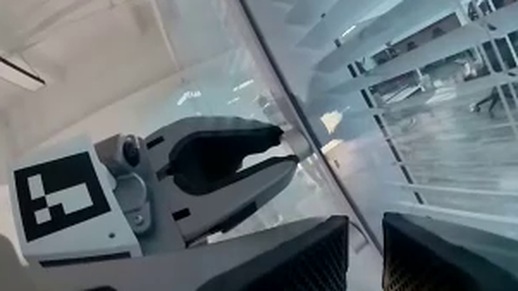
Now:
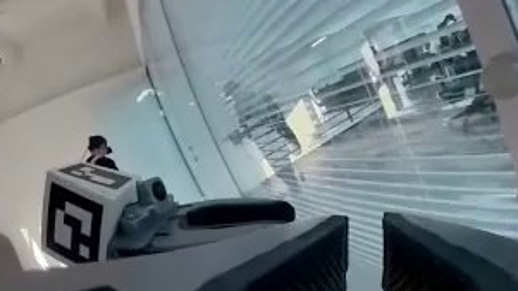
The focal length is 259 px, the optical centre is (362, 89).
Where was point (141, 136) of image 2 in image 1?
hidden
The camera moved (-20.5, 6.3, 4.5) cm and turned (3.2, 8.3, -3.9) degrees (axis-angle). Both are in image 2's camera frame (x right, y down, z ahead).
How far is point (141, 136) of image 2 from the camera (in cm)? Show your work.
In image 1: hidden, so can't triangulate
Estimated depth ≈ 320.9 cm
